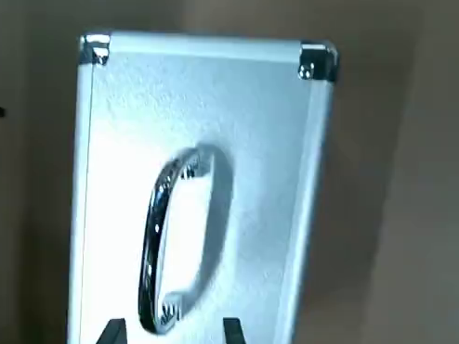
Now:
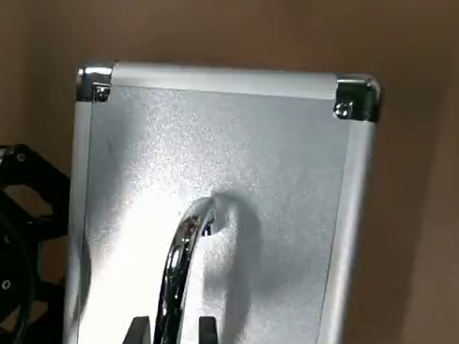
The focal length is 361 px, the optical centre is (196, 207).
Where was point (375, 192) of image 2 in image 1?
[348, 155]
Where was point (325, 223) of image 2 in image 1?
[291, 169]
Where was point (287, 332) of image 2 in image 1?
[259, 262]
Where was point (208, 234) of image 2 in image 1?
[192, 177]
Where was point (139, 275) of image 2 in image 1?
[135, 217]
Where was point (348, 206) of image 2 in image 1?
[310, 154]
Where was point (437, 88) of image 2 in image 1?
[404, 60]
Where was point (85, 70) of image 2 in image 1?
[86, 39]
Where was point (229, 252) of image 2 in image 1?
[210, 195]
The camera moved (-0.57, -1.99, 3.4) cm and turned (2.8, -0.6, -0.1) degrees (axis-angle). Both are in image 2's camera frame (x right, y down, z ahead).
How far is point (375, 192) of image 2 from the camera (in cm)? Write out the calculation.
In image 1: (348, 155)
Lens distortion: small
With the camera's turn undone = (348, 155) rotated by (-2.8, 0.6, 0.1) degrees = (352, 173)
Parallax in x = 352 - 375 = -23 px
Pixels from centre = 352 - 196 = 156 px
Depth = (focal length × move right - pixels from centre × move ahead) / parallax = (361 × (-0.57) - 156 × 3.4) / (-23) = (-205.77 - 530.4) / (-23) = -736.17 / (-23) = 32.0 cm
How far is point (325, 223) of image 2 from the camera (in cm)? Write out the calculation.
In image 1: (291, 169)
Lens distortion: small
With the camera's turn undone = (291, 169) rotated by (-2.8, 0.6, 0.1) degrees = (295, 187)
Parallax in y = 187 - 223 = -36 px
Pixels from centre = 187 - 207 = -20 px
Depth = (focal length × move down - pixels from centre × move ahead) / parallax = (361 × (-1.99) - (-20) × 3.4) / (-36) = (-718.39 - (-68)) / (-36) = -650.39 / (-36) = 18.1 cm
